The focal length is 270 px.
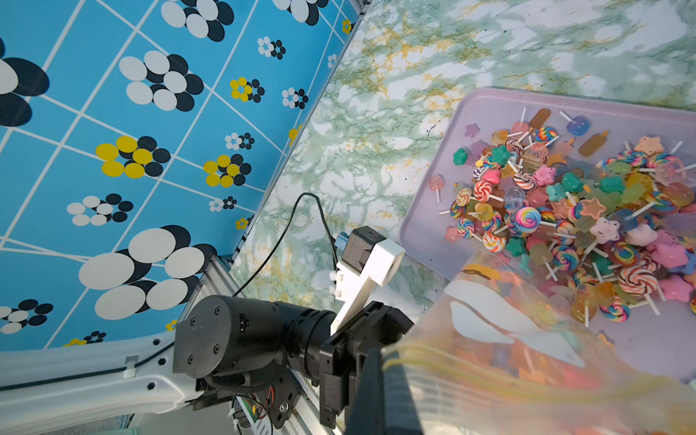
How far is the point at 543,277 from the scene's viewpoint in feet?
0.95

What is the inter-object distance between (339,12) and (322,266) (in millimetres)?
598

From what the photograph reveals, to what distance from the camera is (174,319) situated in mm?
711

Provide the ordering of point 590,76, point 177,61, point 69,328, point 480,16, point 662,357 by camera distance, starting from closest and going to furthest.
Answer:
point 662,357
point 590,76
point 480,16
point 177,61
point 69,328

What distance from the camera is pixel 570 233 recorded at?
0.896 ft

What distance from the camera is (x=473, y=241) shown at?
1.143ft

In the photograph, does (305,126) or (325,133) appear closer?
(325,133)

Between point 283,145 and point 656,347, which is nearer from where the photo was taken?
point 656,347

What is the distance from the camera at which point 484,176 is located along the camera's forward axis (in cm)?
34.8

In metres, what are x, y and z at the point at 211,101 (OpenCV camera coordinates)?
(-0.277, -0.225, 0.580)

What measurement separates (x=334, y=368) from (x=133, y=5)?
0.59 metres

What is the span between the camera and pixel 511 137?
1.171 ft

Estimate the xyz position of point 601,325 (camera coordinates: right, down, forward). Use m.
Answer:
(0.263, 0.105, 0.257)

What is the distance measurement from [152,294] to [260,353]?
0.54 meters

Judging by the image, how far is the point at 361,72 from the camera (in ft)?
1.89

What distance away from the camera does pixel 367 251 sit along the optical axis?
0.741ft

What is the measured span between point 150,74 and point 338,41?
1.409 feet

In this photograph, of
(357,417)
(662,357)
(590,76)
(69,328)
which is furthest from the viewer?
(69,328)

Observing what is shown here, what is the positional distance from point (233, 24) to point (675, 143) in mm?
713

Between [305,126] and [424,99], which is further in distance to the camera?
[305,126]

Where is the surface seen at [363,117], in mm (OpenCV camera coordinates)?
(35, -188, 535)

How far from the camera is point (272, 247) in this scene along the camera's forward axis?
0.59m

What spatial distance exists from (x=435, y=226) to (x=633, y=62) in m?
0.32
